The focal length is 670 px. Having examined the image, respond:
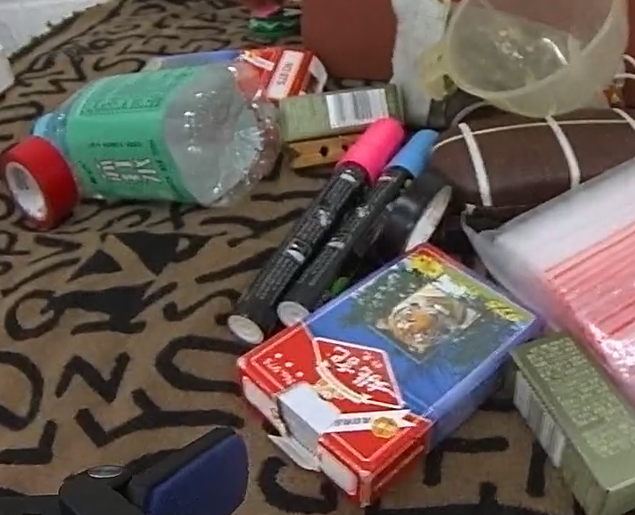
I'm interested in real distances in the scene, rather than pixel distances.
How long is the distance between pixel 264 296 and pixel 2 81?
0.314m

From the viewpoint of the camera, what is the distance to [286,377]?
0.205 metres

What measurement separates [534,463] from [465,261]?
0.098 metres

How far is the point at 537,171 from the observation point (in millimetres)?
263

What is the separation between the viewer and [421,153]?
0.301 meters

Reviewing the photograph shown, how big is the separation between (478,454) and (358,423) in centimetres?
4.1

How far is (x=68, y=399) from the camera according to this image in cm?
22.0

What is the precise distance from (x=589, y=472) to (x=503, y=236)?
9.7 centimetres

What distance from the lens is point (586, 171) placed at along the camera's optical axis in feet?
0.851

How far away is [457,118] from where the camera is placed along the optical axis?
1.020ft

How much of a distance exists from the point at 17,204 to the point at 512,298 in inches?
10.60

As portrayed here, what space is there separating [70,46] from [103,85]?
21.0cm

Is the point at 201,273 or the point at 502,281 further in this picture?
the point at 201,273

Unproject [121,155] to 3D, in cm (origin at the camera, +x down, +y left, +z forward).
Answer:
(-4.6, 9.2, 29.7)

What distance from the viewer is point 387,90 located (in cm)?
33.0

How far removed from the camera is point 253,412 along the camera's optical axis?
0.700ft

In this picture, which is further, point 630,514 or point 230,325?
point 230,325

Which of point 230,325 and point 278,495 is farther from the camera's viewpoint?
point 230,325

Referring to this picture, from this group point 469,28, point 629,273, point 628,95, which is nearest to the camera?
point 629,273

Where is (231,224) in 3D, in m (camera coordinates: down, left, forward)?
(-0.015, 0.038, 0.293)

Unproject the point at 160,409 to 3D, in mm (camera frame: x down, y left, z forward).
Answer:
(50, 54, 215)

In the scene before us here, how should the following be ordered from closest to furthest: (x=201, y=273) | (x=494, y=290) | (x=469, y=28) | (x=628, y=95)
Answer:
(x=494, y=290) → (x=201, y=273) → (x=469, y=28) → (x=628, y=95)

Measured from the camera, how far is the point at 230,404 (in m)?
0.216
